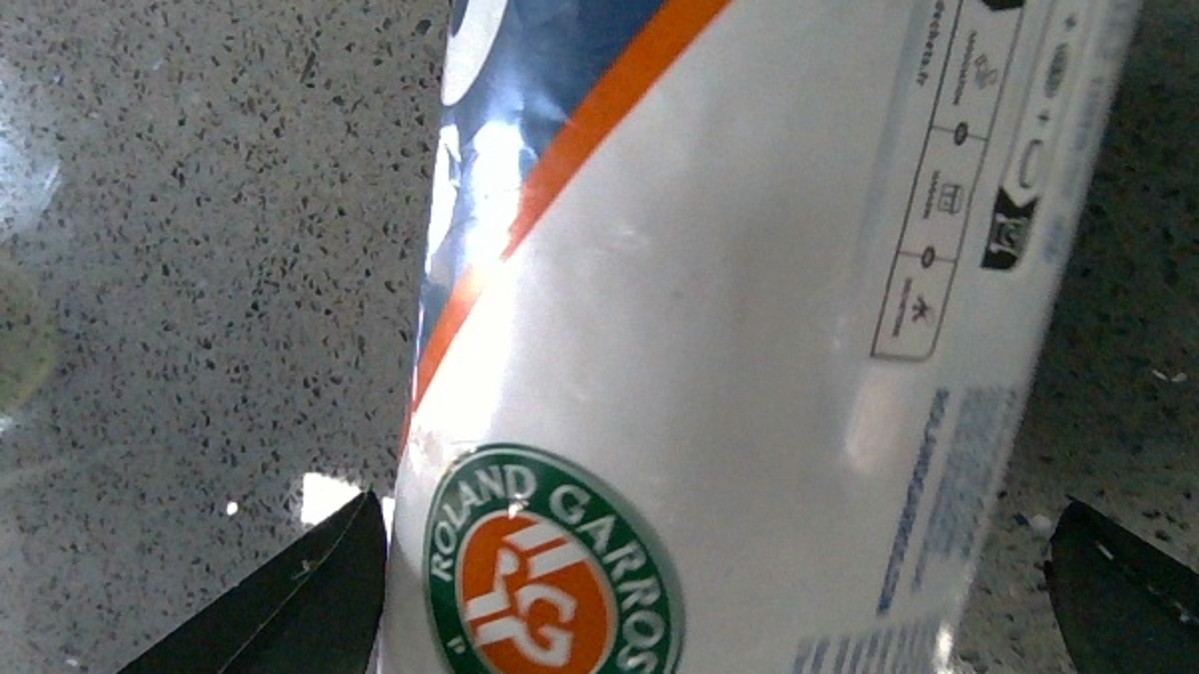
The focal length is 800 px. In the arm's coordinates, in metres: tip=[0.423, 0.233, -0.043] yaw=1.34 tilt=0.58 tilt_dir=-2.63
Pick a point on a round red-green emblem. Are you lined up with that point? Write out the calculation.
Round red-green emblem: pixel (549, 599)
Spot straight below the gripper: (701, 520)
Error right in the picture: about -0.006 m
Error up in the picture: about 0.000 m
Picture right, in the arm's axes = (cos(yaw), sin(yaw)) = (cos(1.34), sin(1.34)) = (0.229, 0.973)
Picture up, in the arm's axes = (-sin(yaw), cos(yaw)) = (-0.973, 0.229)
Move = error right * picture right + error up * picture up = -0.006 * (0.229, 0.973) + 0.000 * (-0.973, 0.229) = (-0.001, -0.006) m
Target = tip + move = (0.423, 0.233) + (-0.001, -0.006) = (0.422, 0.227) m
Distance to move = sqrt((-0.001)^2 + (-0.006)^2) = 0.006 m
Lined up (within 0.02 m)? 0.006 < 0.02, so yes
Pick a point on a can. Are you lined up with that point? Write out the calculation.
Can: pixel (779, 254)
Spot straight below the gripper: (701, 520)
Error right in the picture: about 0.015 m
Error up in the picture: about 0.034 m
Picture right, in the arm's axes = (cos(yaw), sin(yaw)) = (cos(1.34), sin(1.34)) = (0.229, 0.973)
Picture up, in the arm's axes = (-sin(yaw), cos(yaw)) = (-0.973, 0.229)
Move = error right * picture right + error up * picture up = 0.015 * (0.229, 0.973) + 0.034 * (-0.973, 0.229) = (-0.030, 0.022) m
Target = tip + move = (0.423, 0.233) + (-0.030, 0.022) = (0.393, 0.255) m
Distance to move = sqrt((-0.030)^2 + 0.022^2) = 0.037 m
Lined up (within 0.02 m)? 0.037 >= 0.02, so no
